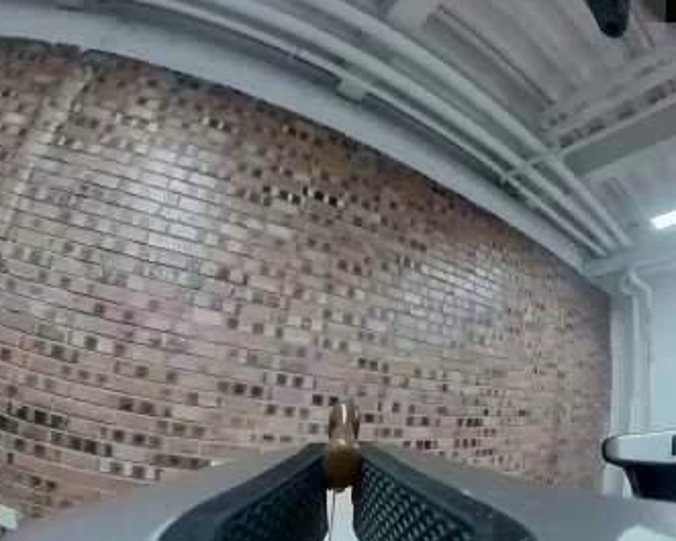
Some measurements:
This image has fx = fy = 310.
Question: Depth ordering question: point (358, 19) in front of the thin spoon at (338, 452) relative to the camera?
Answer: nope

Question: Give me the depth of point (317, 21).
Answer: 140.5 centimetres

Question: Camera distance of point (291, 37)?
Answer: 130.9 centimetres

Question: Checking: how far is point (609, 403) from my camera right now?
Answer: 251.8 centimetres

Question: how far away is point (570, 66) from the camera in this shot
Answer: 144.4 centimetres

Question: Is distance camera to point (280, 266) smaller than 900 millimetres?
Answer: nope

